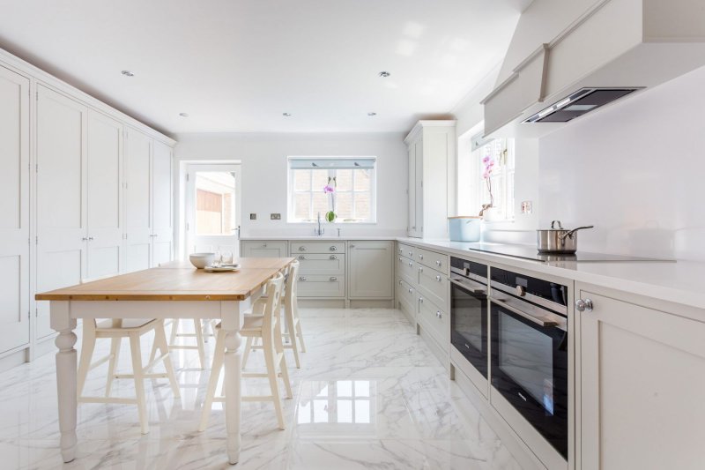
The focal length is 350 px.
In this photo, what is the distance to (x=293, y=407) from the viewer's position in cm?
209

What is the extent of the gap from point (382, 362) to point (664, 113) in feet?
7.49

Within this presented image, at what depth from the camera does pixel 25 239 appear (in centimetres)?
280

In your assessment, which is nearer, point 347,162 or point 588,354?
point 588,354

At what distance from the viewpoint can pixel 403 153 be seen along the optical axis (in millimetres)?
5285

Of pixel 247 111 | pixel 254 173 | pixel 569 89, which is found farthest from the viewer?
pixel 254 173

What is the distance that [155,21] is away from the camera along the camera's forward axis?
242 centimetres

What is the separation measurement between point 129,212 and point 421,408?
3931 millimetres

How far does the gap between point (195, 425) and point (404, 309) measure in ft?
9.04

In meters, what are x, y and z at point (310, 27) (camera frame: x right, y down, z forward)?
(-0.30, -1.46, 2.50)

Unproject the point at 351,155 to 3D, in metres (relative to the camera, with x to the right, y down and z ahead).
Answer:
(-0.02, -1.18, 5.30)

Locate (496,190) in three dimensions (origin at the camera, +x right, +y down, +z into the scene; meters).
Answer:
(1.43, -0.44, 3.53)

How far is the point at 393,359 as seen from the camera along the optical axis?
288 cm

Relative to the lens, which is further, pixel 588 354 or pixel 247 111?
pixel 247 111

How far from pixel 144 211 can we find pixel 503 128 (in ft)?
14.1

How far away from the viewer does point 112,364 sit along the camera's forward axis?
215cm

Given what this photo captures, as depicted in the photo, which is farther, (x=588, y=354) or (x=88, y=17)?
(x=88, y=17)

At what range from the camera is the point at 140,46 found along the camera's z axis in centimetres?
275

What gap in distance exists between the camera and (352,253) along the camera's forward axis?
186 inches

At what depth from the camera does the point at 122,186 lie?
4051mm

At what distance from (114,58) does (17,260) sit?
1.79 metres

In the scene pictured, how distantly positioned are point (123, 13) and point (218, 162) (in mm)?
3164

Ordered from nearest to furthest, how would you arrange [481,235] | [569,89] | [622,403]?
[622,403] → [569,89] → [481,235]
